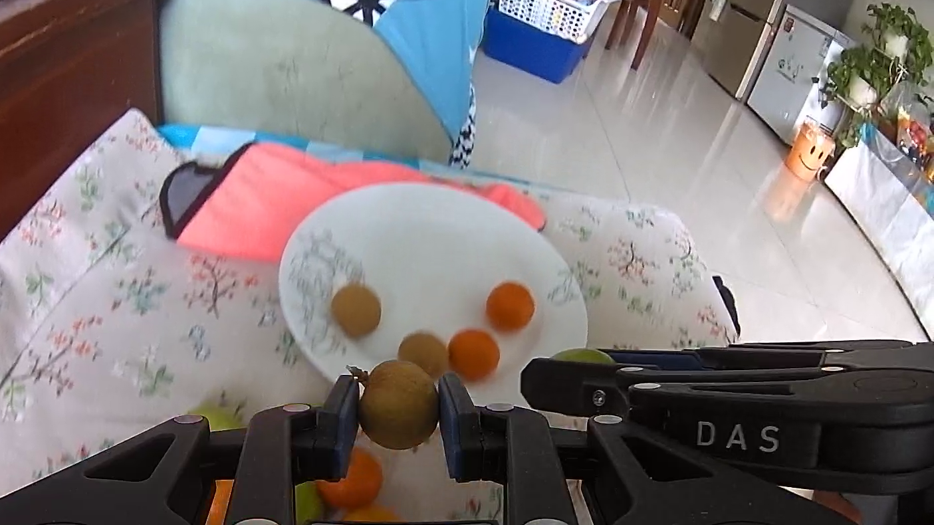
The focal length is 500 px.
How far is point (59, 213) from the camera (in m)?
0.291
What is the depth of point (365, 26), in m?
0.407
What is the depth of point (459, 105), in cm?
46.1
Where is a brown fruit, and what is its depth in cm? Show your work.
Position in the image: (355, 307)
Edge pixels: (342, 288), (372, 332)
Apparent size = √((372 − 342)² + (332 − 288)²) = 53 px
Physical size ≈ 3.1 cm
Depth = focal length × physical size / apparent size = 500 × 3.1 / 53 = 29.2 cm
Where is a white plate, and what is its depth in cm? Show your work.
Position in the image: (433, 250)
Edge pixels: (280, 265), (586, 315)
Apparent size = √((586 − 280)² + (315 − 265)²) = 310 px
Physical size ≈ 20.6 cm
Depth = focal length × physical size / apparent size = 500 × 20.6 / 310 = 33.2 cm
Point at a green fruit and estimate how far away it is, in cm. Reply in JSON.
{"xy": [308, 502], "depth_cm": 19.8}
